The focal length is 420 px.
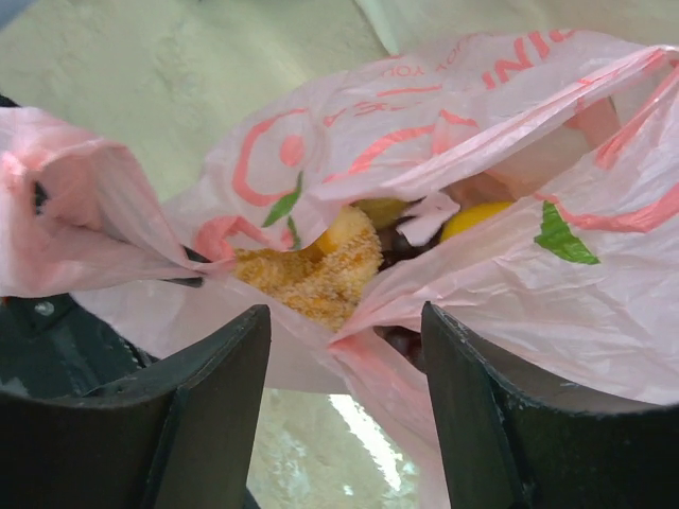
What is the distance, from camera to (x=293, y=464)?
1.162 ft

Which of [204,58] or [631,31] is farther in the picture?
[204,58]

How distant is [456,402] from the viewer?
0.330ft

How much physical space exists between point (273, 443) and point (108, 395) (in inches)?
12.66

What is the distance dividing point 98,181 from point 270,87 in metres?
0.332

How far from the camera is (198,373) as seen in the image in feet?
0.275

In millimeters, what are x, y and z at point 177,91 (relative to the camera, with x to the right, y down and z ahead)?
(-178, -177, 434)

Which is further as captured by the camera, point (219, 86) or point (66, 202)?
point (219, 86)

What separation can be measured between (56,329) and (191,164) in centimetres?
21.0

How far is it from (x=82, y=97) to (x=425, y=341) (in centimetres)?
49.6

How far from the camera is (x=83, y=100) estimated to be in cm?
45.5

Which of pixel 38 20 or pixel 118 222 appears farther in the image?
pixel 38 20

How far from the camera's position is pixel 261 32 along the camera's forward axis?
42.7 cm

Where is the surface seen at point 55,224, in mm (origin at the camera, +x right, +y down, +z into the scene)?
(-83, -10, 117)

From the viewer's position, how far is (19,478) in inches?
1.61

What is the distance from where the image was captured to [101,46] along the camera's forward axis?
462 millimetres

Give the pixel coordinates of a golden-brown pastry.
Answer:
(319, 270)

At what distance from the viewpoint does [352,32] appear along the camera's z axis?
40.7cm
